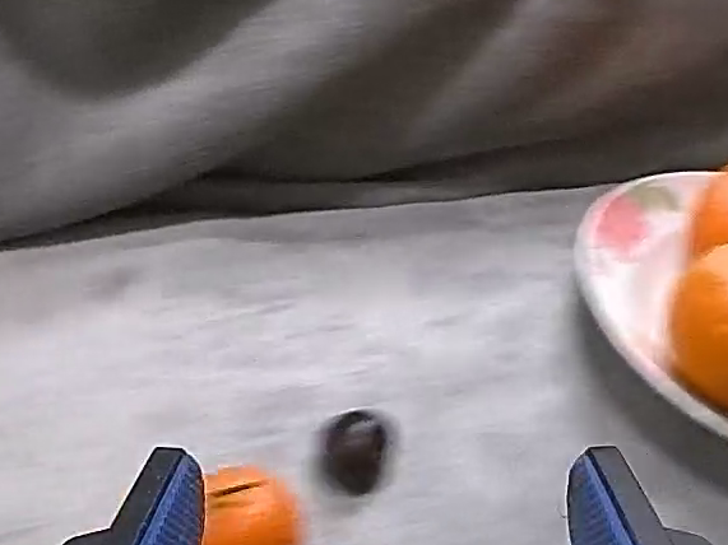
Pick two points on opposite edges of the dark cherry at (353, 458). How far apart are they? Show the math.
Real size ≈ 2.8 cm
Edges: (349, 497), (360, 409)
Size in pixels = √((360 − 349)² + (497 − 409)²) = 89 px
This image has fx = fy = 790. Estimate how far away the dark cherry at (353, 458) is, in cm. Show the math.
Distance = focal length × real size ÷ size in pixels = 790 × 2.8 ÷ 89 = 24.9 cm
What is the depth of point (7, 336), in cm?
27.2
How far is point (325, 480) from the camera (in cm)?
24.0
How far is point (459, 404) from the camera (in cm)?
27.0
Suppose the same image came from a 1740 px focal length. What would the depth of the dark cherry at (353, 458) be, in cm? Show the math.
Distance = focal length × real size ÷ size in pixels = 1740 × 2.8 ÷ 89 = 54.7 cm
